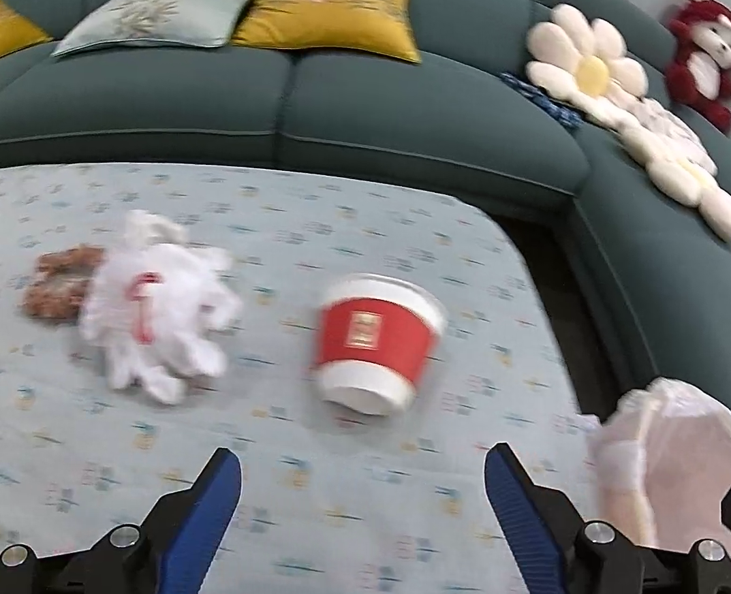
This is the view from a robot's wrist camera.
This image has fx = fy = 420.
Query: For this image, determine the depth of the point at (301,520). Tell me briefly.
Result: Looks like 21.2 cm.
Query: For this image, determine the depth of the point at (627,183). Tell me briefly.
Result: Looks like 81.3 cm.
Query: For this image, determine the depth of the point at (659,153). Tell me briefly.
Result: Looks like 84.9 cm.
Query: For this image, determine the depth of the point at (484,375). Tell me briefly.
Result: Looks like 31.1 cm.
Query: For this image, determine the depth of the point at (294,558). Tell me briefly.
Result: Looks like 19.6 cm.
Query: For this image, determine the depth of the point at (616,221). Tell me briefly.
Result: Looks like 76.6 cm.
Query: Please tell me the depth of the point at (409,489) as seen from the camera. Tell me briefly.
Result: Maybe 23.9 cm.
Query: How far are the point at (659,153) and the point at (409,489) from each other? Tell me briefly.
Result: Somewhere around 108.0 cm.
